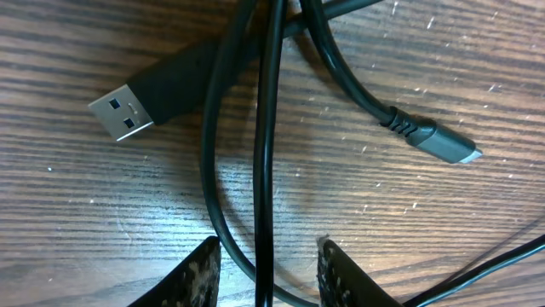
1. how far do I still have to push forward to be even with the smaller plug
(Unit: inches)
Something like 0.7 inches.
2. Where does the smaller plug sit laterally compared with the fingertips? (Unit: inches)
About 2.2 inches right.
